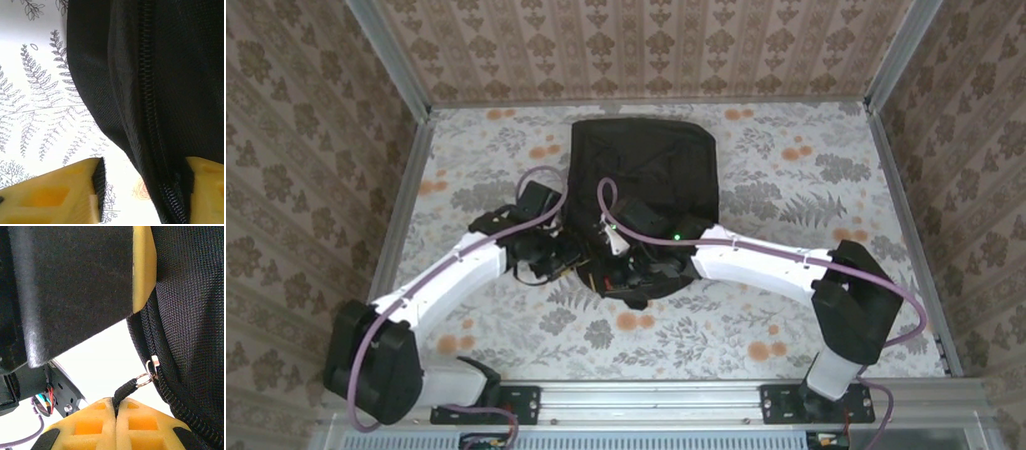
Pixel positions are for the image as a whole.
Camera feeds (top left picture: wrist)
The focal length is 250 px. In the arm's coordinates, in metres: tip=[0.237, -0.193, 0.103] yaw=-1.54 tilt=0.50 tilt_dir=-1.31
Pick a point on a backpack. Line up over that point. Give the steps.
Backpack: pixel (219, 40)
Spot straight below the gripper: (143, 168)
Error right in the image ~ 0.029 m
Error up in the image ~ 0.047 m
Image right, in the arm's axes = (cos(yaw), sin(yaw)) = (cos(-1.54), sin(-1.54)) = (0.031, -1.000)
Image up, in the arm's axes = (-sin(yaw), cos(yaw)) = (1.000, 0.031)
Move = error right * image right + error up * image up = 0.029 * (0.031, -1.000) + 0.047 * (1.000, 0.031) = (0.048, -0.028) m
Target = tip + move = (0.237, -0.193) + (0.048, -0.028) = (0.285, -0.221) m
Length of the move = sqrt(0.048**2 + (-0.028)**2) = 0.056 m
Lined up before the move (within 0.02 m)? 0.056 >= 0.02, so no
